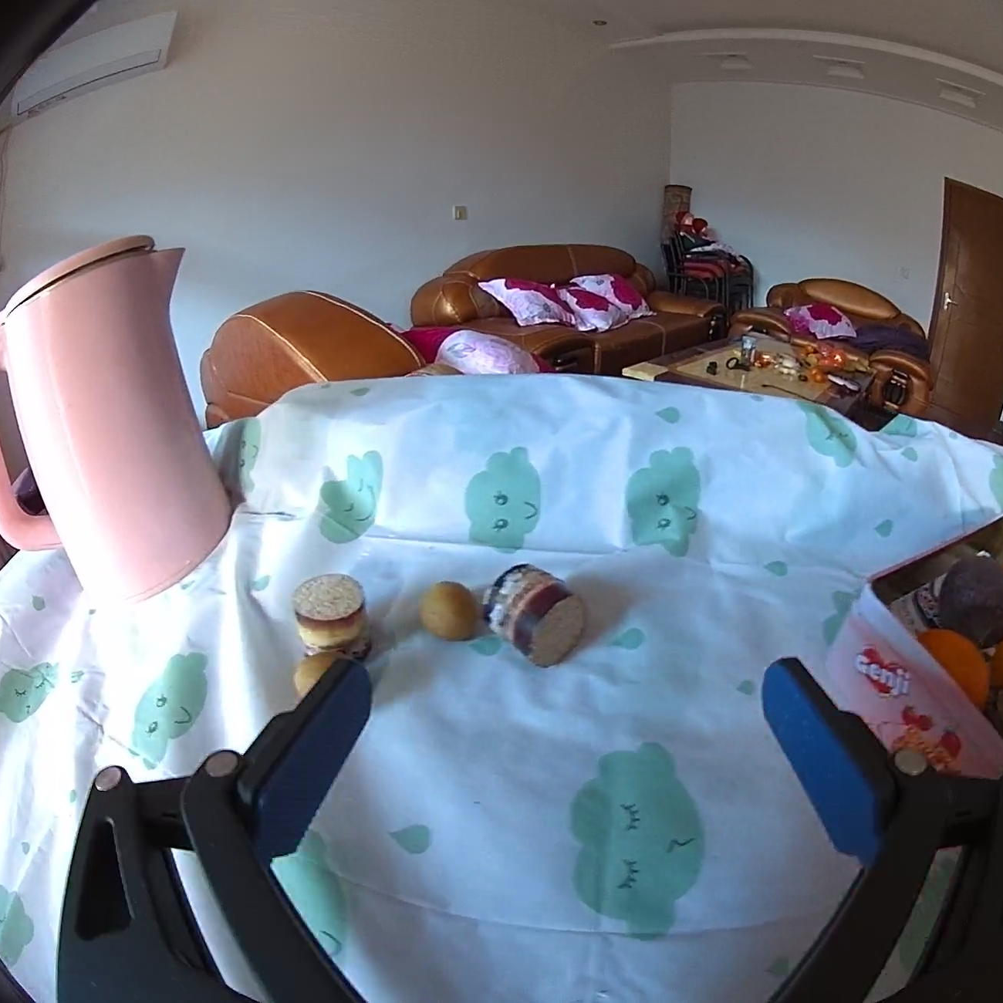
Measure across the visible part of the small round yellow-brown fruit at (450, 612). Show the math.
Physical span ≈ 2.5 cm
Endpoints: (450, 582), (450, 640)
Span in pixels = 640 − 582 = 58 px
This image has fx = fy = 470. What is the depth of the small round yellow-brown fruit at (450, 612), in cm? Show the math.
Depth = focal length × physical span ÷ span in pixels = 470 × 2.5 ÷ 58 = 20.3 cm
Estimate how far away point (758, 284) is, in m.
3.623
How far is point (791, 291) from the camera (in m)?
3.197
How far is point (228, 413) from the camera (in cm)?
133.2
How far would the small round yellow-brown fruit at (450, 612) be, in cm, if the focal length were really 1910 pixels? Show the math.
Depth = focal length × physical span ÷ span in pixels = 1910 × 2.5 ÷ 58 = 82.3 cm
